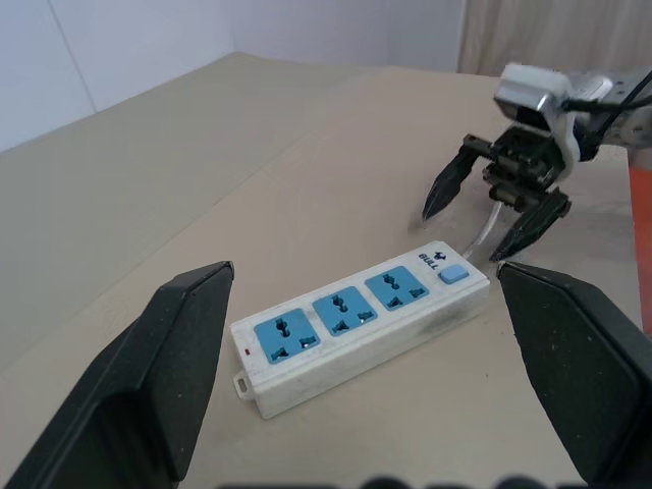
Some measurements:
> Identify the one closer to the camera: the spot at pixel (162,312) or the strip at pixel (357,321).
the spot at pixel (162,312)
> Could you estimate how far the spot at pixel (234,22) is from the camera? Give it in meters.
0.866 m
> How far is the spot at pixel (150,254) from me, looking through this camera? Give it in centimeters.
36.4 cm
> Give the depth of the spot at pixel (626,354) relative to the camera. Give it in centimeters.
6.1 cm
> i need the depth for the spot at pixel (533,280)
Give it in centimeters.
8.6 cm
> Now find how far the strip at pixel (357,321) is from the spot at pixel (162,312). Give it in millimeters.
195 mm
